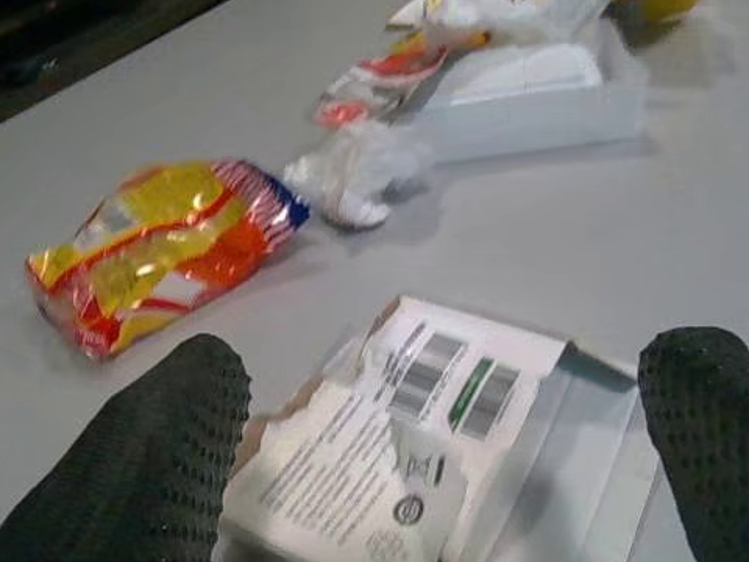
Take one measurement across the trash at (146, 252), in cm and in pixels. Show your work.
Real size ≈ 12.2 cm
Opposite edges: (44, 314), (271, 178)
Size in the image = √((271 - 44)² + (314 - 178)²) = 265 px
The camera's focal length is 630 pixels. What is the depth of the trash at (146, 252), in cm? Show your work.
Distance = focal length × real size / size in the image = 630 × 12.2 / 265 = 29.0 cm
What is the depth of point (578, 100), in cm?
31.8
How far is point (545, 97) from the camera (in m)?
0.320
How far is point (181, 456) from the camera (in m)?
0.075
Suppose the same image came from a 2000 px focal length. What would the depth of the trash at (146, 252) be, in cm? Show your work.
Distance = focal length × real size / size in the image = 2000 × 12.2 / 265 = 92.1 cm
